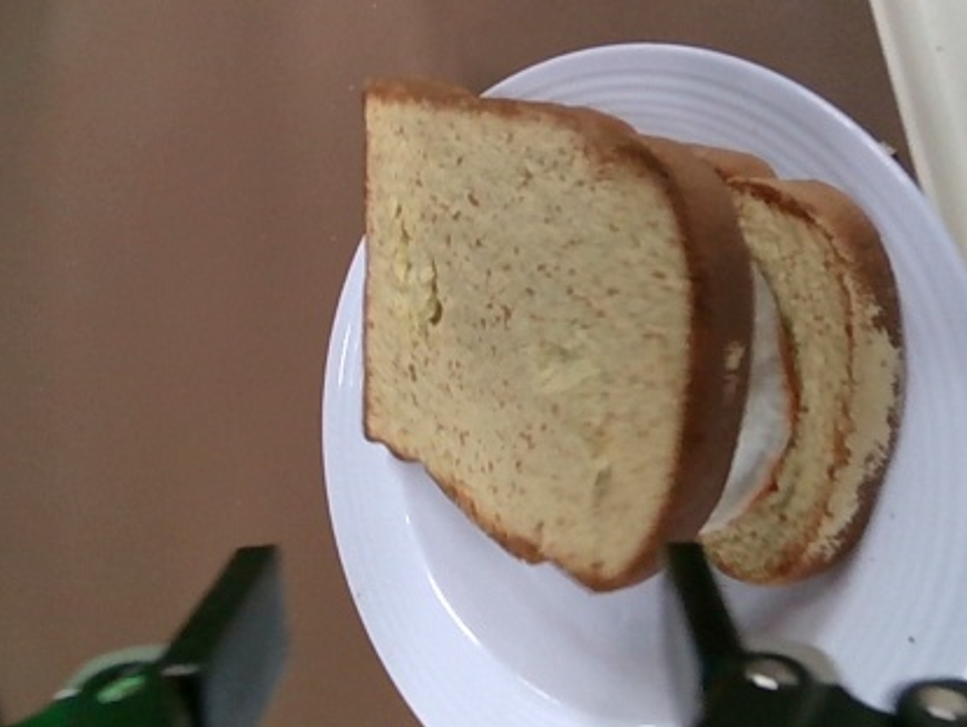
[request] How should I move — left/right, up/down — so the gripper aims at the bread slice near x=559, y=288?
[reply] right by 0.018 m, up by 0.045 m
[request] How far to go forward till I'm level with the bread slice near x=559, y=288?
[reply] about 0.050 m
[request] Which vertical way does the arm shift, in its camera's picture, to aim straight at the plate near x=543, y=681?
[reply] down
[request] Tell me the sideways offset of the plate near x=543, y=681 relative to the end effector.
[reply] right by 0.015 m
[request] How far must you still advance to be level with the plate near x=543, y=681?
[reply] about 0.092 m
